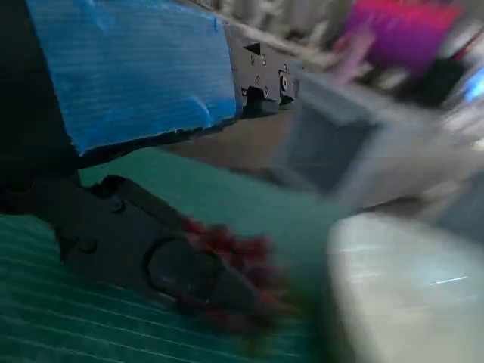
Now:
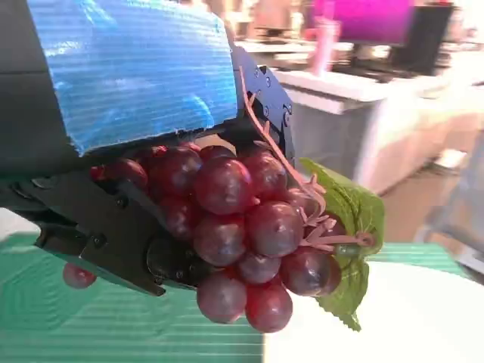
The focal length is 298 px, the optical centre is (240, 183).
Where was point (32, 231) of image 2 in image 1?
hidden
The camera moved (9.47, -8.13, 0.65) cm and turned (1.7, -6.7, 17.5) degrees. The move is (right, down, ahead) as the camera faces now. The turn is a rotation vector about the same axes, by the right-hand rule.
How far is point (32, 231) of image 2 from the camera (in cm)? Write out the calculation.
In image 1: hidden, so can't triangulate
Depth ≈ 40.3 cm
